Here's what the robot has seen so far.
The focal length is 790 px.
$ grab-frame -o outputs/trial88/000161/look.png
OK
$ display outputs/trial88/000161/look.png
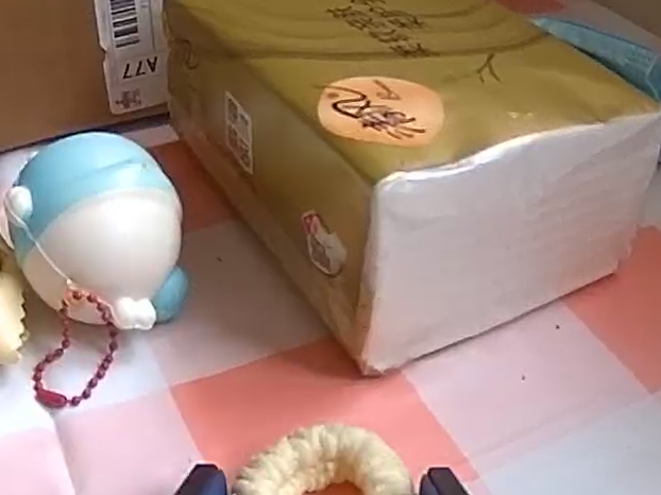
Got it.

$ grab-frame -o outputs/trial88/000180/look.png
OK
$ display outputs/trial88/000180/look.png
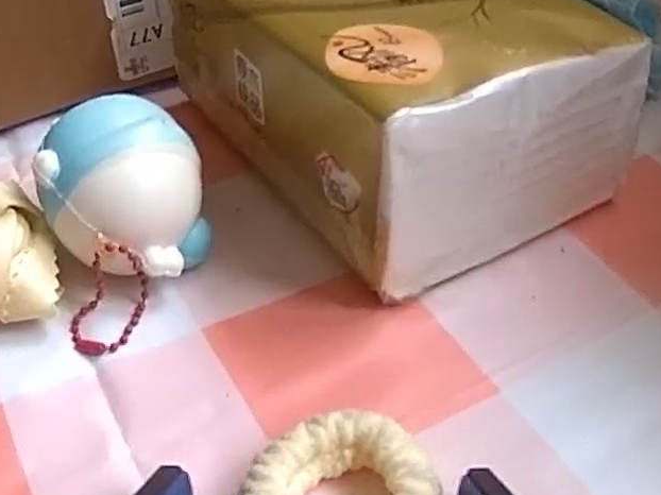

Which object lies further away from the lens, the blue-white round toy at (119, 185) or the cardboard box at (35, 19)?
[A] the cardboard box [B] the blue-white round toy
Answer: [A]
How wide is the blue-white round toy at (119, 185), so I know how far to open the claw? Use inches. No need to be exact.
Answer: 2 in.
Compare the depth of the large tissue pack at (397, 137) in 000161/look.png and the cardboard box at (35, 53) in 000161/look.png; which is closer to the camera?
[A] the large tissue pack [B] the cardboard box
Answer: [A]
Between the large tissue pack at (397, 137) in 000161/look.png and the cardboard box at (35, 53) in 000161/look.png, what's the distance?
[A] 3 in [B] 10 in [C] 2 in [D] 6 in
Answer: [D]
